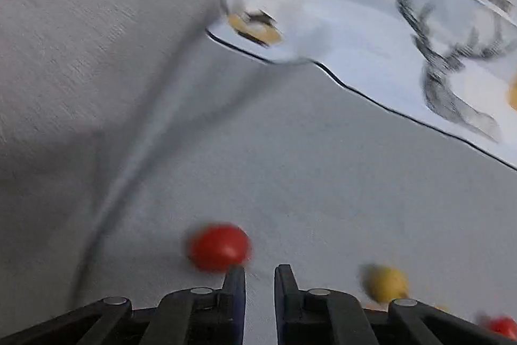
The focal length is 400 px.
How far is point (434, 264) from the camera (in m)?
0.289
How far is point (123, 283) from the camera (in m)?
0.210
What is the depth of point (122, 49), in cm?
14.3
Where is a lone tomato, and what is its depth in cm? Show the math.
Position in the image: (219, 248)
Endpoints: (191, 261), (246, 234)
Apparent span = √((246 - 191)² + (261 - 234)²) = 61 px
Actual span ≈ 3.6 cm
Depth = focal length × actual span / apparent span = 400 × 3.6 / 61 = 23.6 cm
